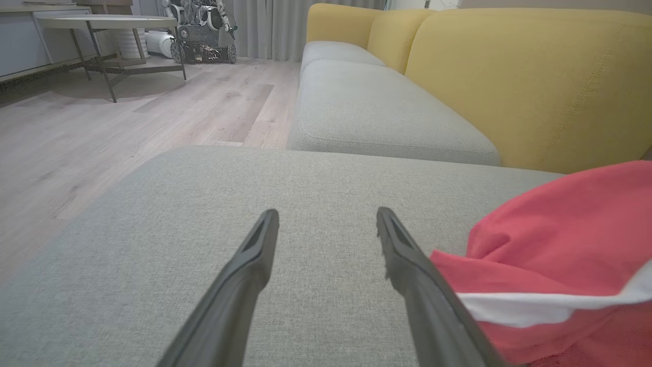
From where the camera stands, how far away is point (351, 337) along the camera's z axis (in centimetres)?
18.9

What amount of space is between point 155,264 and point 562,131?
80.5 centimetres

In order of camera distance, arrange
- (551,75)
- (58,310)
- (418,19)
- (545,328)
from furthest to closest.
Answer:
(418,19), (551,75), (58,310), (545,328)

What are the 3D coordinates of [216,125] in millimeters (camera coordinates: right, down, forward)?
(-618, -390, 1402)

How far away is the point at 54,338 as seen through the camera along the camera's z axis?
0.171m

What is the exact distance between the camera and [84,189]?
2.790ft

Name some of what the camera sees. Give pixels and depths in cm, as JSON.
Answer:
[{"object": "garment", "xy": [560, 244], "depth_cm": 17.1}]

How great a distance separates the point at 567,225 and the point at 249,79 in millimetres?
2581

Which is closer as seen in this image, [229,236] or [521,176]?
[229,236]

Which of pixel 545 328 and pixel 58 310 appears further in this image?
pixel 58 310

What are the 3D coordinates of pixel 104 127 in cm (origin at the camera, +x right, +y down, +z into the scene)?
(-114.8, -34.6, 124.6)

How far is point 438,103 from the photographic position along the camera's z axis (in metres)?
0.872

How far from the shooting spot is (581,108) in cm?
51.5

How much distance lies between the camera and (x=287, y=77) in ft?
8.294

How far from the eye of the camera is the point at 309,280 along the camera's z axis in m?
0.224

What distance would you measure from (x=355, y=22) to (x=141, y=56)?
7.223ft

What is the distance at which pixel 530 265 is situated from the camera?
0.171 meters

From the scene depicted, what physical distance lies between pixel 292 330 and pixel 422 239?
16.5 centimetres
